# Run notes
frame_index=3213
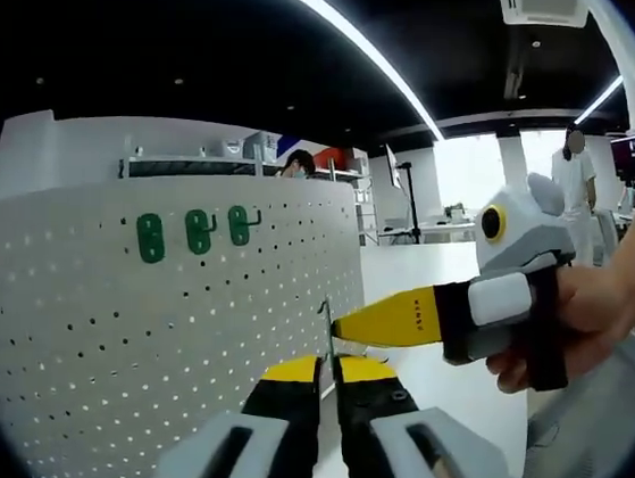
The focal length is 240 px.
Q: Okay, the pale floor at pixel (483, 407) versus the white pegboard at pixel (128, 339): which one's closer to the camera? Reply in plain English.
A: The white pegboard is closer.
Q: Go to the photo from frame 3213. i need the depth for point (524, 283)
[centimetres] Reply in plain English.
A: About 8.0 centimetres.
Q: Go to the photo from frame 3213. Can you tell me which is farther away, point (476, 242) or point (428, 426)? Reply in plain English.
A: Farther: point (476, 242)
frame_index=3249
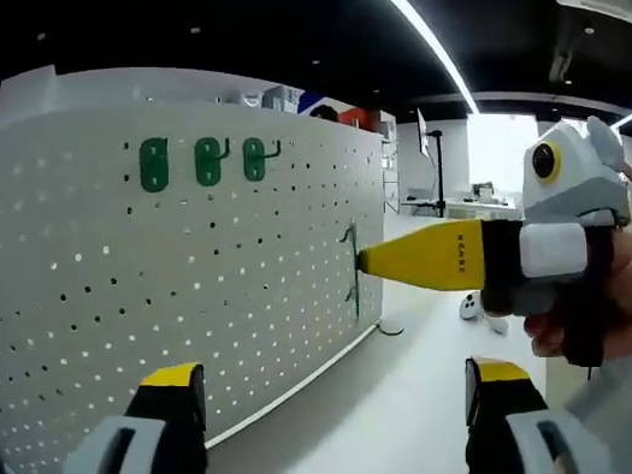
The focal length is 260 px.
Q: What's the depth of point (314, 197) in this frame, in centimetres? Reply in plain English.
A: Somewhere near 31.9 centimetres.
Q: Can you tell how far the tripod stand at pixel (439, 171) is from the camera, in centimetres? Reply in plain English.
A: That's 194.6 centimetres.
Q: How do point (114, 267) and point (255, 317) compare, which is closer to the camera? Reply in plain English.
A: point (114, 267)
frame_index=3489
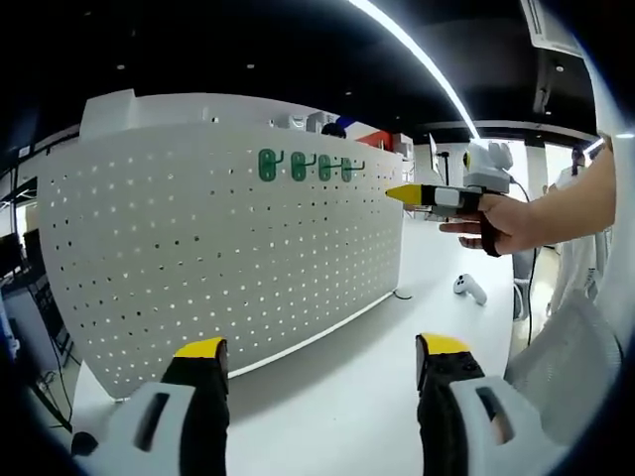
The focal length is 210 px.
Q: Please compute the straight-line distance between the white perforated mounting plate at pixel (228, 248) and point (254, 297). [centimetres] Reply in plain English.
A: Looks like 8.4 centimetres.
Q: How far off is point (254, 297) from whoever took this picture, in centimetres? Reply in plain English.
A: Approximately 28.7 centimetres.
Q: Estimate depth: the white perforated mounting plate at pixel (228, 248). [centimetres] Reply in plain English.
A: 25.2 centimetres.
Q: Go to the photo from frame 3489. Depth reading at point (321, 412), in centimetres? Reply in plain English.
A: Around 21.7 centimetres.
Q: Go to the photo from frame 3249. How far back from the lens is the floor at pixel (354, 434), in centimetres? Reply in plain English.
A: Its depth is about 24.0 centimetres.
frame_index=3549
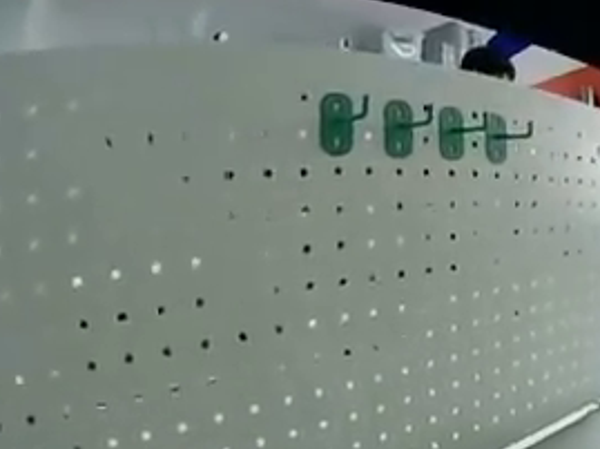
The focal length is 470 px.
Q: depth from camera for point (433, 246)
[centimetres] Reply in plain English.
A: Depth: 36.5 centimetres.
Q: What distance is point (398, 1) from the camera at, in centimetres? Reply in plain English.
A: Looks like 324.6 centimetres.
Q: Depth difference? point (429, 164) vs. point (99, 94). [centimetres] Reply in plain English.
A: Point (429, 164) is farther by 9.1 centimetres.
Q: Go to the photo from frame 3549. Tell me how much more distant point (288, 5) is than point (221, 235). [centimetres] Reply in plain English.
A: Around 257.7 centimetres, I think.
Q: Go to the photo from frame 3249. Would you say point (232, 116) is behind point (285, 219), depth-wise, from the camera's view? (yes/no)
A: No
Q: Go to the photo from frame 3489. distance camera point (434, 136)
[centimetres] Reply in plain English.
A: 442.7 centimetres.
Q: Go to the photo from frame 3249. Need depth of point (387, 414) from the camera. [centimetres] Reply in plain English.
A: Its depth is about 26.6 centimetres.
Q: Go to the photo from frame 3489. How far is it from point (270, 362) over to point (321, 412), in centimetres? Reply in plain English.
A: I'd say 13.6 centimetres.
